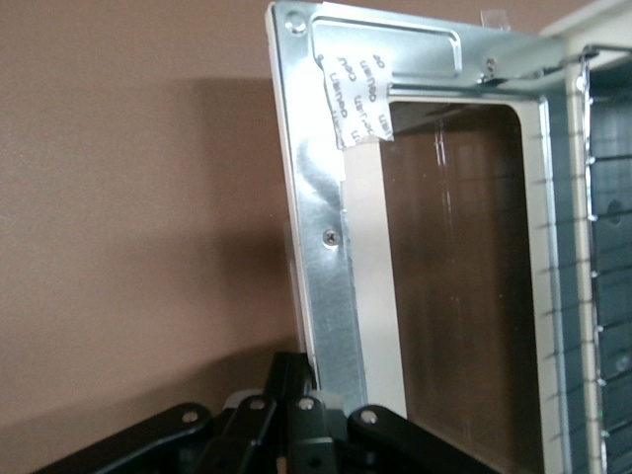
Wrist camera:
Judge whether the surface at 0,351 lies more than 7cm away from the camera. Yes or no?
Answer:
yes
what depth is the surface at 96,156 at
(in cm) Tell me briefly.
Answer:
Estimated at 15.4cm.
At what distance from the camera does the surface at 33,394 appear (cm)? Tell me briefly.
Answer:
14.7cm, roughly.
